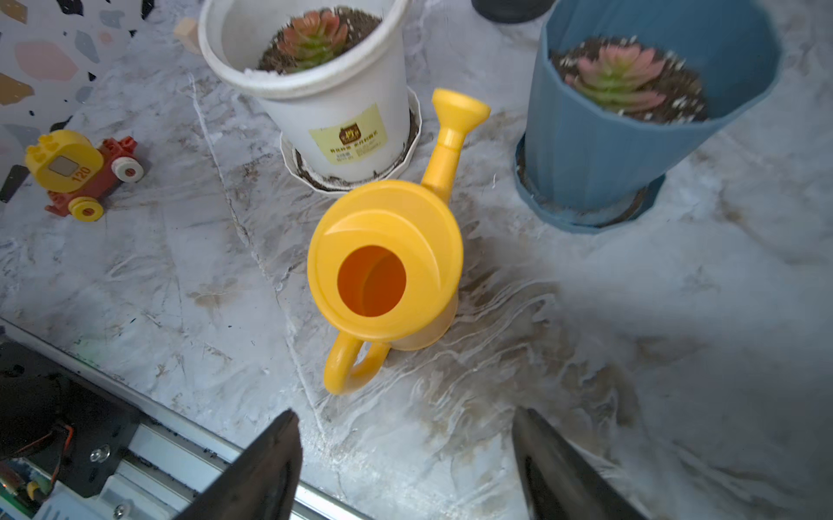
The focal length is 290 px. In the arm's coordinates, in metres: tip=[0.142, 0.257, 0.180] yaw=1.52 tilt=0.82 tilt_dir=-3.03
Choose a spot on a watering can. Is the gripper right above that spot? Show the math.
Watering can: pixel (405, 216)
Going straight down, the gripper lands at: (444, 390)
Offset right in the picture ≈ -0.012 m
Offset up in the picture ≈ 0.096 m
Picture right, in the arm's axes = (cos(yaw), sin(yaw)) = (cos(1.52), sin(1.52)) = (0.051, 0.999)
Picture up, in the arm's axes = (-sin(yaw), cos(yaw)) = (-0.999, 0.051)
Move = offset right × picture right + offset up × picture up = -0.012 × (0.051, 0.999) + 0.096 × (-0.999, 0.051) = (-0.097, -0.007) m
New position = tip + move = (0.142, 0.257) + (-0.097, -0.007) = (0.045, 0.250) m
Length of the move = √((-0.097)² + (-0.007)²) = 0.097 m
Lined up (within 0.02 m)? 0.097 ≥ 0.02, so no
